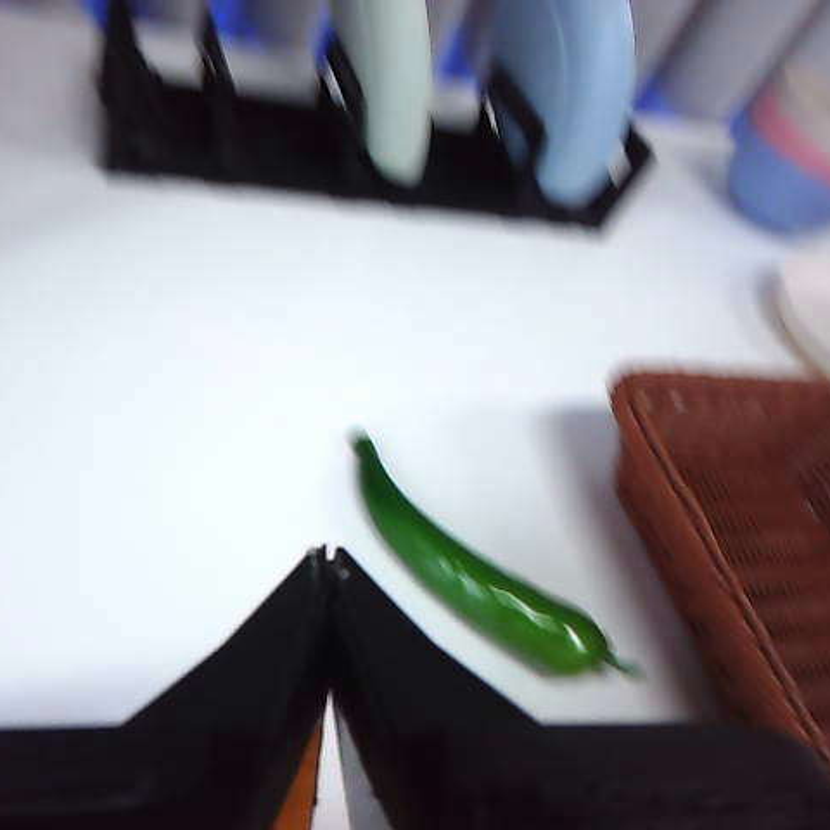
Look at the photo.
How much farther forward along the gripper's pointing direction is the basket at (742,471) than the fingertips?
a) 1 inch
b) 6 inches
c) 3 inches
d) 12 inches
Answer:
d
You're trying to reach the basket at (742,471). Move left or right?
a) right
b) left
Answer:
a
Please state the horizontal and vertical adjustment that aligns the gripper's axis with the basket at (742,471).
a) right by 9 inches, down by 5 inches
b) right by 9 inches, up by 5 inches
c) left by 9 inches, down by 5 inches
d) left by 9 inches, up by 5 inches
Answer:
a
